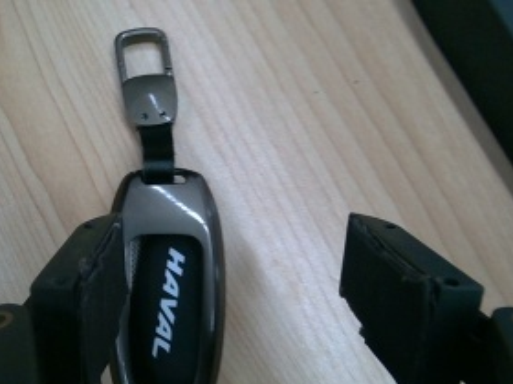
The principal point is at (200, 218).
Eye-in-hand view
Input: Give the position of the glossy key fob in the camera frame (x right, y down, z forward), in millimeters.
Output: [-12, 48, 132]
Input: Using the camera axes x right, y down, z forward, what are the x, y, z coordinates of the metal clip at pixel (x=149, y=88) in millimeters?
Output: [-20, -50, 151]
